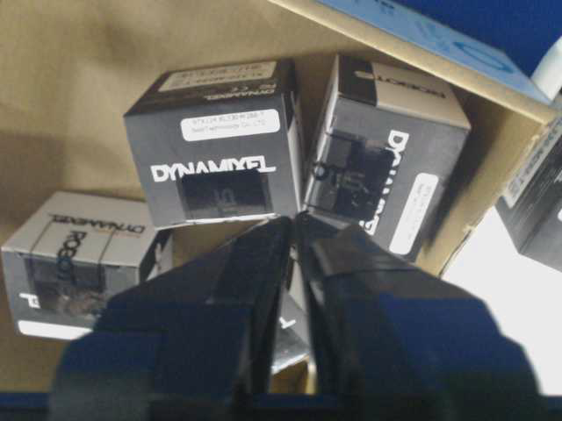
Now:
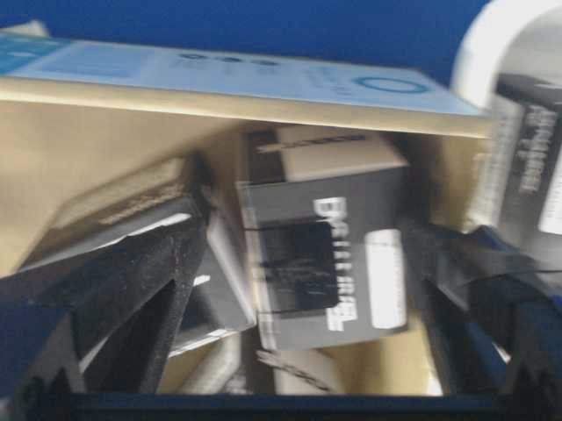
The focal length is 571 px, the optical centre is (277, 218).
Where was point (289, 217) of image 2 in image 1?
[363, 137]
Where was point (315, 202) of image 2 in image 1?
[391, 132]
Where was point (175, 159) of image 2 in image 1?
[274, 62]
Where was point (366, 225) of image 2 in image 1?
[421, 165]
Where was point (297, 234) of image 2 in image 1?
[364, 153]
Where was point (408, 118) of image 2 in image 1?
[494, 89]
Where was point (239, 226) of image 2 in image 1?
[304, 133]
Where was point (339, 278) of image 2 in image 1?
[381, 200]
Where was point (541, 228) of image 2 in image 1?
[557, 216]
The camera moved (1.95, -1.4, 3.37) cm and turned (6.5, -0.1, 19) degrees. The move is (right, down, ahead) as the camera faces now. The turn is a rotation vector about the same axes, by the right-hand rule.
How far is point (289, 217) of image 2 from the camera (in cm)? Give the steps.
Match in image 1: (363, 137)
Lens distortion: small
Corrected for the turn = (363, 137) rotated by (-6.5, 0.1, -19) degrees = (343, 178)
Disparity in x = 343 - 289 = 54 px
Pixels from centre = 343 - 277 = 66 px
Depth = (focal length × move right - pixels from centre × move ahead) / disparity = (571 × 1.95 - 66 × 3.37) / 54 = (1113.45 - 222.42) / 54 = 891.03 / 54 = 16.5 cm
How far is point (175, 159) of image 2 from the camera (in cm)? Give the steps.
Match in image 1: (274, 62)
Lens distortion: small
Corrected for the turn = (274, 62) rotated by (-6.5, 0.1, -19) degrees = (236, 138)
Disparity in x = 236 - 175 = 61 px
Pixels from centre = 236 - 277 = -41 px
Depth = (focal length × move right - pixels from centre × move ahead) / disparity = (571 × 1.95 - (-41) × 3.37) / 61 = (1113.45 - (-138.17)) / 61 = 1251.62 / 61 = 20.5 cm
